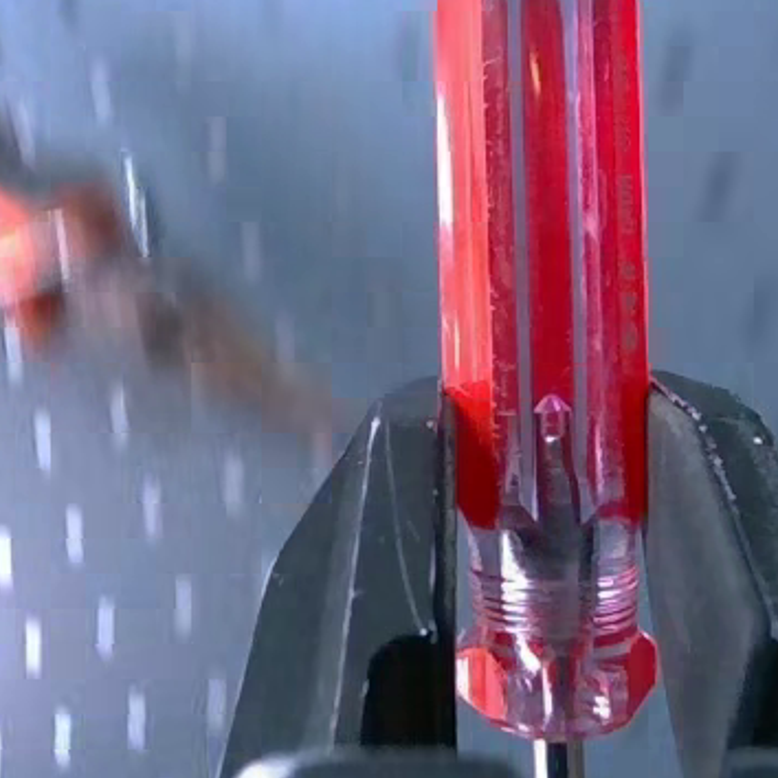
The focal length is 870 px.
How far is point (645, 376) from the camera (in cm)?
9.6
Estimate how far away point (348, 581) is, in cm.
6.8
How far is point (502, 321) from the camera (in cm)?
9.3
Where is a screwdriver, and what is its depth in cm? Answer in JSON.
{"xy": [543, 289], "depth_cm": 9.2}
